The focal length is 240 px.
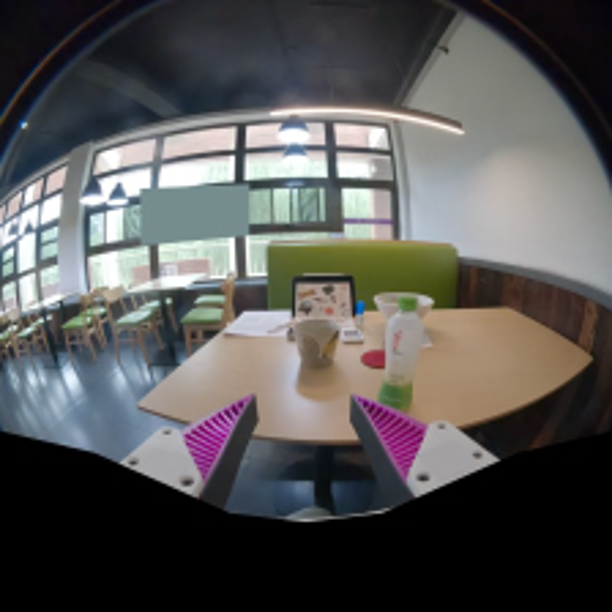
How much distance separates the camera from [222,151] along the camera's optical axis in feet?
9.295

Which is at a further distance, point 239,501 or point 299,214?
point 299,214

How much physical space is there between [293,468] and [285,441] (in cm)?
97.6

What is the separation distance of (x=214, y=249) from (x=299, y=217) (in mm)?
1302

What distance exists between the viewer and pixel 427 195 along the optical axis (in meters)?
2.178

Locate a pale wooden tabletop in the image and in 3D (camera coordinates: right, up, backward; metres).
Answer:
(493, 362), at (0.468, -0.143, -0.447)

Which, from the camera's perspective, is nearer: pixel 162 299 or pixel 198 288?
pixel 162 299

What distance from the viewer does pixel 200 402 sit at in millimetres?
389

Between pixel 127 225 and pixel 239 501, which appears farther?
pixel 127 225

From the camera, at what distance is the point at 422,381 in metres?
0.434

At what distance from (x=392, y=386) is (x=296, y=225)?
3.151 meters

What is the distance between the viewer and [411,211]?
8.971 feet

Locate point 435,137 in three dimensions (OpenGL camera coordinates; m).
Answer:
(1.283, 1.656, -1.647)

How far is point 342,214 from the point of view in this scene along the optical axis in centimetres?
321.4

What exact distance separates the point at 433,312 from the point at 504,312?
0.408m

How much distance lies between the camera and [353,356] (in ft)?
1.899

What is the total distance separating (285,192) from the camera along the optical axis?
311.4 centimetres

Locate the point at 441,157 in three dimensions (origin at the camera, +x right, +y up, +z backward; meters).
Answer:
(1.289, 1.413, -1.671)
